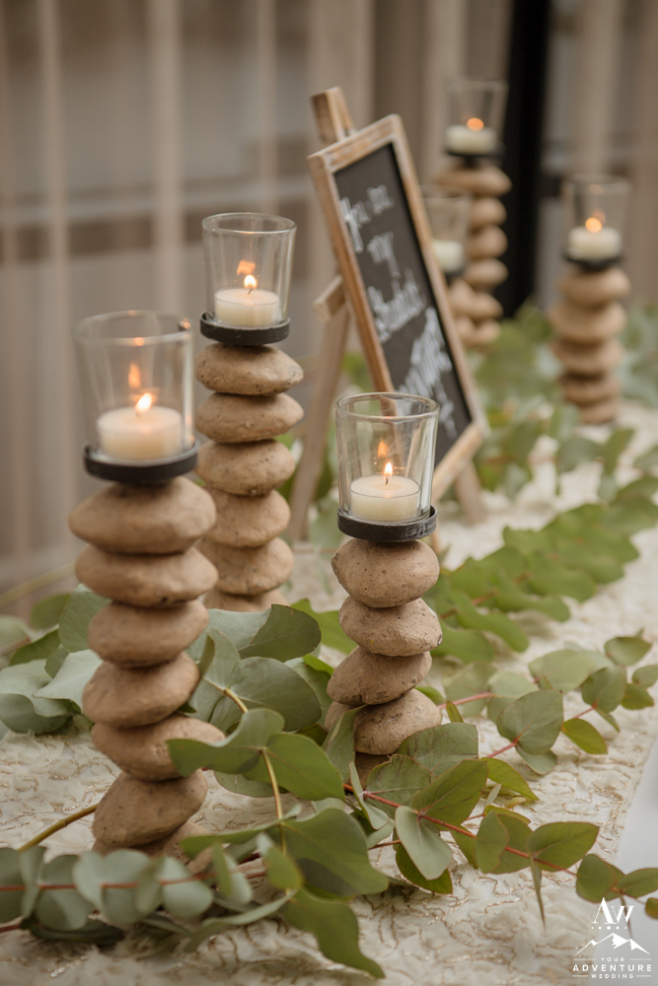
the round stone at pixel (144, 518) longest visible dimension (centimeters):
6.6
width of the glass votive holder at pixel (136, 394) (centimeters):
4.9
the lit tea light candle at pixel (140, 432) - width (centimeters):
3.8
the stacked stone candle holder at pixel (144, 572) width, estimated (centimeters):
6.1
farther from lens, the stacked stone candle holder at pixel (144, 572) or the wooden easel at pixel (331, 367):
wooden easel
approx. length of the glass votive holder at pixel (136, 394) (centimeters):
7.7
